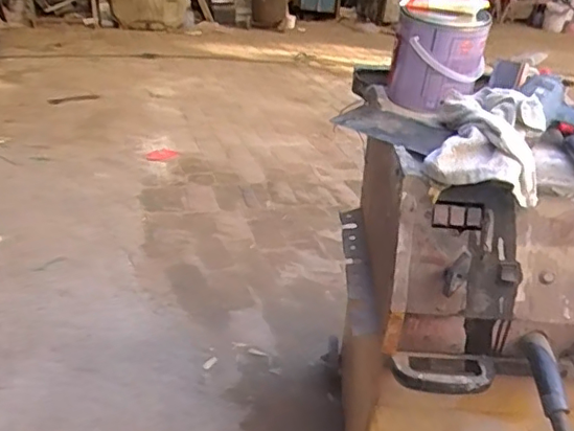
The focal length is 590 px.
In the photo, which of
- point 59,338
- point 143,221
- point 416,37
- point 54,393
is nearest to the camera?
point 416,37

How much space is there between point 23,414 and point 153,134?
1741 mm

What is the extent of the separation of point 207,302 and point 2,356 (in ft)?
1.94

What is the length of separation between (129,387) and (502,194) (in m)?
1.03

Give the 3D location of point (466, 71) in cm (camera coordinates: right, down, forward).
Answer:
(31.5, -25.2, 103.1)

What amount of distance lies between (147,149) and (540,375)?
7.522ft

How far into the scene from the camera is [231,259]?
2.05 meters

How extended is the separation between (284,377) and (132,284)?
23.82 inches

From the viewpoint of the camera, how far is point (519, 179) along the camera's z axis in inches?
30.90

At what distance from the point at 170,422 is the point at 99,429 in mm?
155

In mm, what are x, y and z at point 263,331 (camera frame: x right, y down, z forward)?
(-67, 338, 1724)

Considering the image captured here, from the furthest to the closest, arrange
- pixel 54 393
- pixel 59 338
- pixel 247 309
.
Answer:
pixel 247 309 → pixel 59 338 → pixel 54 393

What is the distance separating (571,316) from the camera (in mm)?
841

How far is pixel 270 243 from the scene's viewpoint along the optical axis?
2144 millimetres

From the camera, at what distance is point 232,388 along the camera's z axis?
58.97 inches

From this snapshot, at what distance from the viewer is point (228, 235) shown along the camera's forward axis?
2.16 m

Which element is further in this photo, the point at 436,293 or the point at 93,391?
the point at 93,391

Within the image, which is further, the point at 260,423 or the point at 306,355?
the point at 306,355

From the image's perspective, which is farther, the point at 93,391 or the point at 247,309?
the point at 247,309

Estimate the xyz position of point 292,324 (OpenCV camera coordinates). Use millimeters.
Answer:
(15, 323, 1742)

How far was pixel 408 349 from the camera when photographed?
2.941ft

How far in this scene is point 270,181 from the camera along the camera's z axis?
8.256ft

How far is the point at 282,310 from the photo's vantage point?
1826 mm
